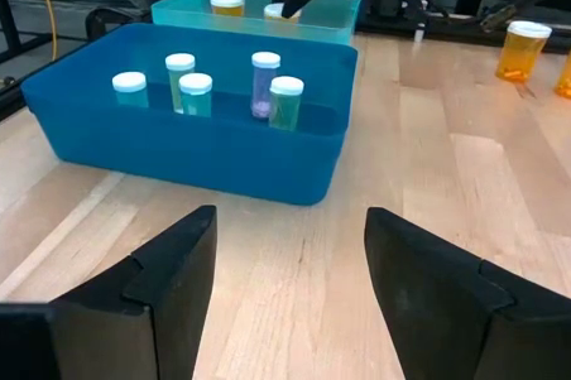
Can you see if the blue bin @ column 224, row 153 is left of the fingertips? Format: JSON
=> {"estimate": true}
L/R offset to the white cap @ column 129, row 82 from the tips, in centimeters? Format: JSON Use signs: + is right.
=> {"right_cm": -11.5}
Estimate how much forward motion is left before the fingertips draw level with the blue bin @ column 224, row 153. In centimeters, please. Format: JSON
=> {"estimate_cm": 18.6}
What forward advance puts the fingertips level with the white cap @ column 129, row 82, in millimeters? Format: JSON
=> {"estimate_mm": 242}
